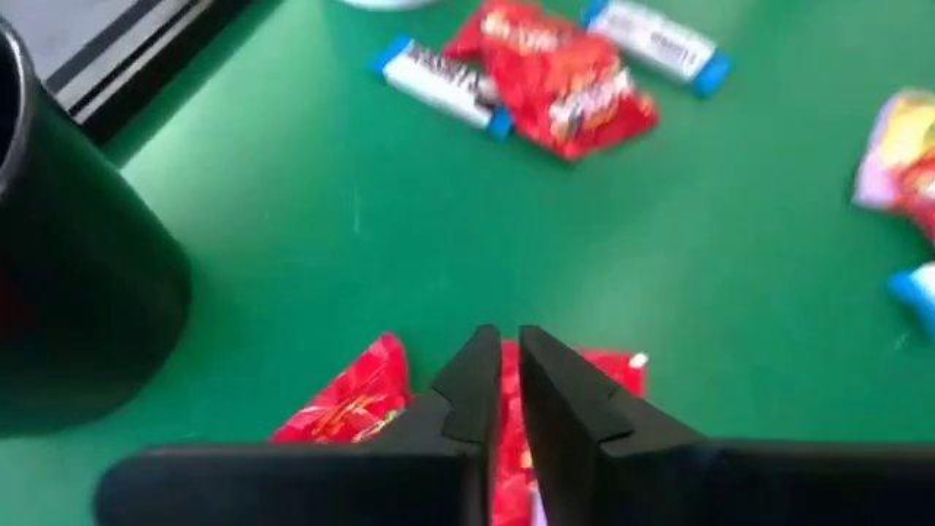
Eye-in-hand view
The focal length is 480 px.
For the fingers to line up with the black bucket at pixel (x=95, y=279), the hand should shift 5.4 inches to the left.
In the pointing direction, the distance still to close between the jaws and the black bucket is 2.0 inches.
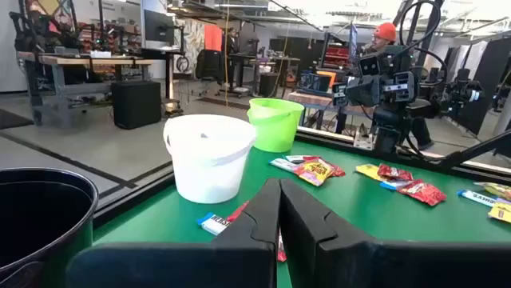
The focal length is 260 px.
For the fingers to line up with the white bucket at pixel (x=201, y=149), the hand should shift 3.6 inches to the left.
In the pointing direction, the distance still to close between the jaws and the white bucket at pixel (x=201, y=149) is 9.9 inches.
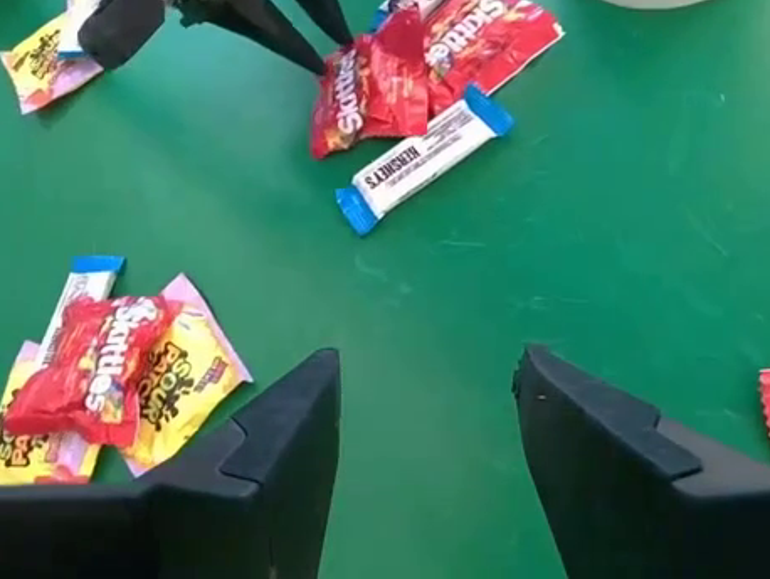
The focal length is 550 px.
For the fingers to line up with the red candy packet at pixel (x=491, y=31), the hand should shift 1.9 inches to the right.
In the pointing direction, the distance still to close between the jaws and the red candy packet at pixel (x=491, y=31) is 9.1 inches.
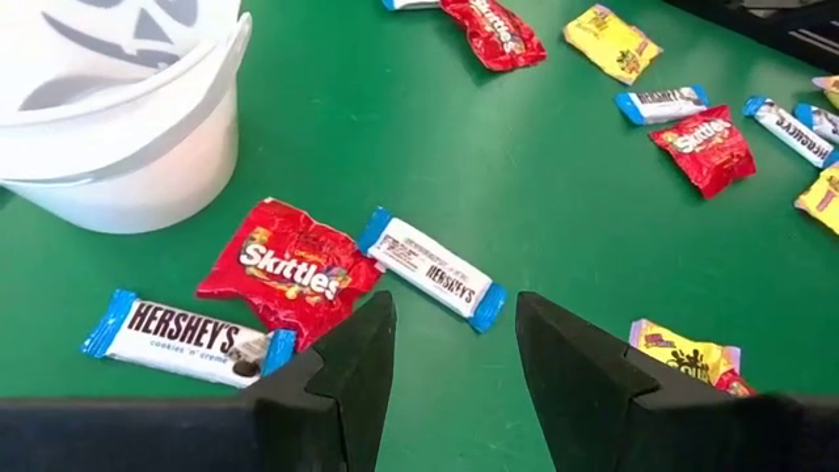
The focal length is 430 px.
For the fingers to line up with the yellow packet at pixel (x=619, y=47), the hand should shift 6.6 inches to the right.
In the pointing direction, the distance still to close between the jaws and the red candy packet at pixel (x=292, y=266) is 4.7 inches.
